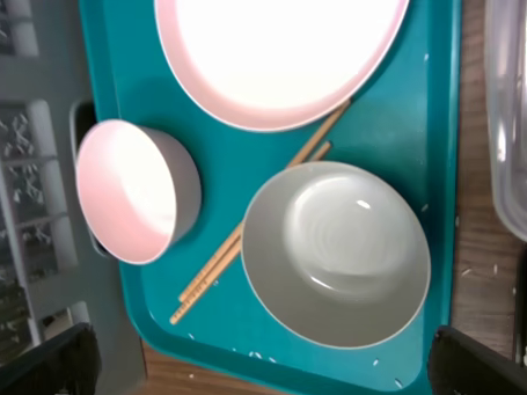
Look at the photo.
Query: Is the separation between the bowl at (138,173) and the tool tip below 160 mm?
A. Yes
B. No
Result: B
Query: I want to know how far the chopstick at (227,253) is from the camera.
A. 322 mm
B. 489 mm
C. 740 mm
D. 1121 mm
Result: A
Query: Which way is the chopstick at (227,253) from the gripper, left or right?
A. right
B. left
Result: B
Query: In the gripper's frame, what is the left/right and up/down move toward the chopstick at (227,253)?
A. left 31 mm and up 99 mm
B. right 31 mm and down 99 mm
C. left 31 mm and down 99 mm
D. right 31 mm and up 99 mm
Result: C
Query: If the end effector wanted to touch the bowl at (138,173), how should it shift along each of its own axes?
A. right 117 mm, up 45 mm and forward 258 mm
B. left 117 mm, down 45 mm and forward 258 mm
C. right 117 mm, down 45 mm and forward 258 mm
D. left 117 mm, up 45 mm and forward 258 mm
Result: B
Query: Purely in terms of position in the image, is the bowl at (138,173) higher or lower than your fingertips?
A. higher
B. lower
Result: A
